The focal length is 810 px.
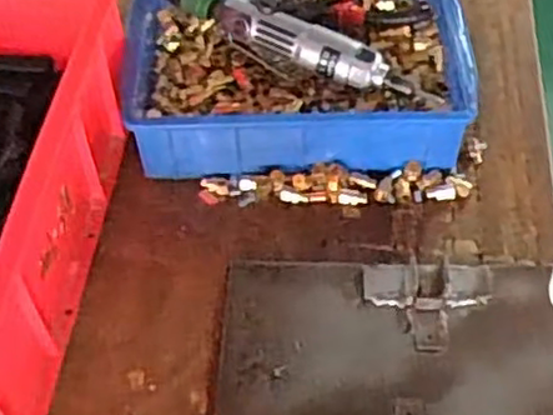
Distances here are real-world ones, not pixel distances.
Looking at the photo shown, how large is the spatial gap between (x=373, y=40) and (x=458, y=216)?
0.584 feet

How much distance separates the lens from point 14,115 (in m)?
0.693

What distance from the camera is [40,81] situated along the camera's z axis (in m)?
0.712

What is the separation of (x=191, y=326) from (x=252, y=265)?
0.065 m

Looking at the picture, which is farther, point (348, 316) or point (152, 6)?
point (152, 6)

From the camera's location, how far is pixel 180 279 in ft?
2.153

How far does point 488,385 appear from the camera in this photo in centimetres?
58.6

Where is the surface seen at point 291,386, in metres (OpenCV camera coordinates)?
(0.012, 0.126, 0.589)

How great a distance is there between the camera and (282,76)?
71.0 cm

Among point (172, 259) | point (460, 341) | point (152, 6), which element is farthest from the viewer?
point (152, 6)

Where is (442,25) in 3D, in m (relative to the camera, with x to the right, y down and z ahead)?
(0.151, -0.165, 0.716)

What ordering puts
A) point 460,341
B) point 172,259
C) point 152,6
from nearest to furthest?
point 460,341
point 172,259
point 152,6

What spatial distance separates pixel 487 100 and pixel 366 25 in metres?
0.141

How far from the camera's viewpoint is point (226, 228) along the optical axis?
2.243 feet

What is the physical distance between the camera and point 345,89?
697 millimetres

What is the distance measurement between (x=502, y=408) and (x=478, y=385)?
22 mm

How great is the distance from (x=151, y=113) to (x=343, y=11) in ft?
0.633

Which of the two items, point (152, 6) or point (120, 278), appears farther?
point (152, 6)

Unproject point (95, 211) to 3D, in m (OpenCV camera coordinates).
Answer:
(-0.147, 0.002, 0.682)

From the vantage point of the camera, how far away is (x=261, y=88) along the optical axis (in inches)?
28.31

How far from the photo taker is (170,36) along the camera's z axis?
0.745 metres

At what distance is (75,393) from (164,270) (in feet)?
0.366
